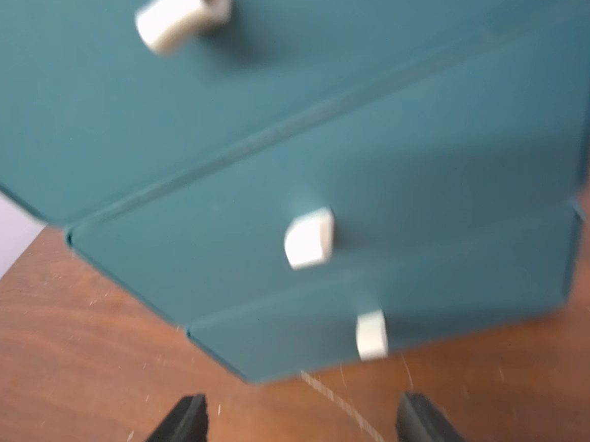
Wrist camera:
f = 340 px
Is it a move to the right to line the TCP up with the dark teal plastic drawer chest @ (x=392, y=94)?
Yes.
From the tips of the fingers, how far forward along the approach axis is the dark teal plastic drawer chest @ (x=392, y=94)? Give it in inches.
~1.7 in.
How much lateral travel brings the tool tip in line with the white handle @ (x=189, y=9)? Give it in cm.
Left: 2.1 cm.
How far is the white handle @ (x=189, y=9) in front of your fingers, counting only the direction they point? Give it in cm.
~2.4 cm.
